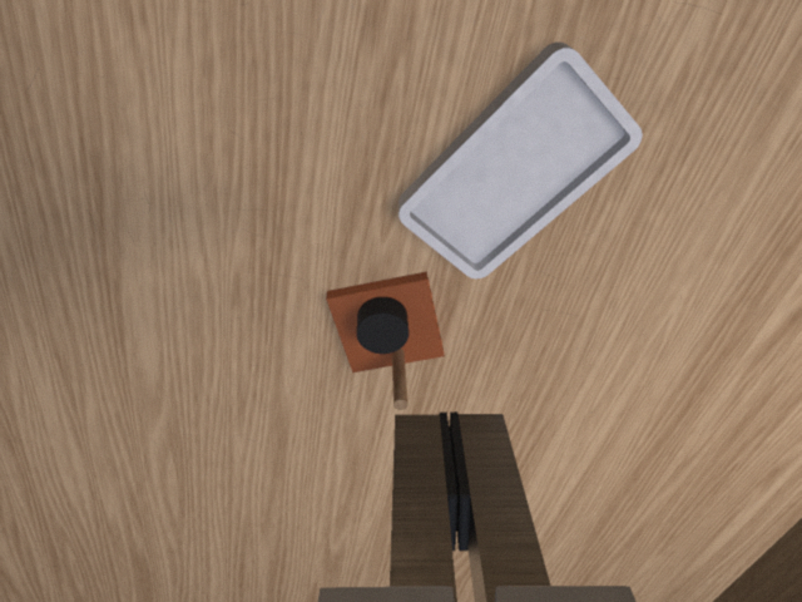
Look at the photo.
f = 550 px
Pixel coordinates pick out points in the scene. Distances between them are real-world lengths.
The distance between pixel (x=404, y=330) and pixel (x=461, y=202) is 0.080 m.
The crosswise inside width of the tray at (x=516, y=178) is 0.055 m.
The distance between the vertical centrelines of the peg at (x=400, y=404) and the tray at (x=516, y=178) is 0.135 m.
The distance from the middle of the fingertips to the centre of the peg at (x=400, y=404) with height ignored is 0.119 m.
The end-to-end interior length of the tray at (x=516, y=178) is 0.104 m.
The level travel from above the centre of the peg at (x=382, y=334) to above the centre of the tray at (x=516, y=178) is 0.114 m.
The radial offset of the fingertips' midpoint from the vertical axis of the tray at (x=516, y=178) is 0.052 m.
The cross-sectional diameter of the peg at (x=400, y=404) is 0.008 m.
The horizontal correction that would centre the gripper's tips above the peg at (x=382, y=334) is 0.091 m.
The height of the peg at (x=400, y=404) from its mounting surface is 0.045 m.
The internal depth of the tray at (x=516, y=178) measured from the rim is 0.008 m.
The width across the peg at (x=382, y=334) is 0.031 m.
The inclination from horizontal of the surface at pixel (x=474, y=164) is 0°.
